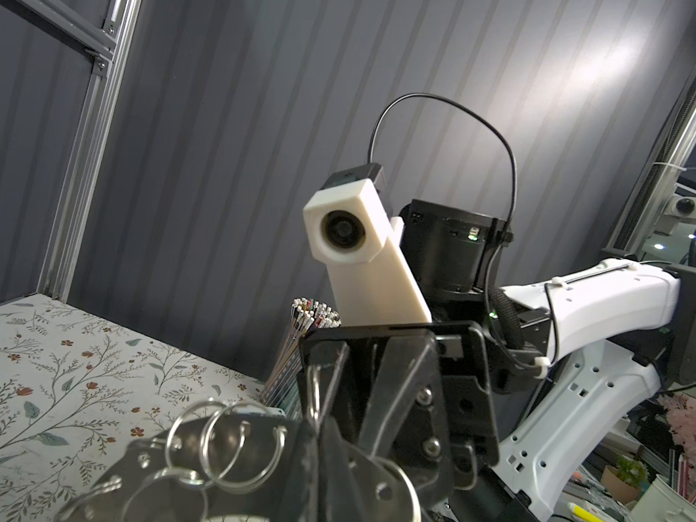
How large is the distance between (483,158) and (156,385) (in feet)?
2.244

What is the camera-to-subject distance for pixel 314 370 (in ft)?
0.518

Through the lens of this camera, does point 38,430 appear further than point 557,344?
Yes

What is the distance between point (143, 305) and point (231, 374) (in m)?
0.239

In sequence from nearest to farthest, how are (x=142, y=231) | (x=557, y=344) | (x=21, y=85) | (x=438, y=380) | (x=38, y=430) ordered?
1. (x=438, y=380)
2. (x=557, y=344)
3. (x=38, y=430)
4. (x=21, y=85)
5. (x=142, y=231)

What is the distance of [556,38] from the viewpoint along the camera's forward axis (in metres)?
0.621

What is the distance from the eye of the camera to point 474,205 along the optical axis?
2.165ft

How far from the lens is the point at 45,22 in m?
0.437

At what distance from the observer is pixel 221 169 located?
61.6 cm

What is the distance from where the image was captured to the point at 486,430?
0.172m

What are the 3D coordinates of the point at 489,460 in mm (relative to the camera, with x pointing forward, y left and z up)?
(172, -68, -92)

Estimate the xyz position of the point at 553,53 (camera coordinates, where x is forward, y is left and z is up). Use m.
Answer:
(0.625, -0.368, 0.352)

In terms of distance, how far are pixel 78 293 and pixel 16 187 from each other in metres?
0.237

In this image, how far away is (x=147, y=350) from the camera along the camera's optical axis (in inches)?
22.18

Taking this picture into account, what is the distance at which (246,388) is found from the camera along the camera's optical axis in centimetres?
59.4

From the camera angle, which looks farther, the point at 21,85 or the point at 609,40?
the point at 609,40

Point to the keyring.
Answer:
[204, 447]

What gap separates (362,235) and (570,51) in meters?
0.698
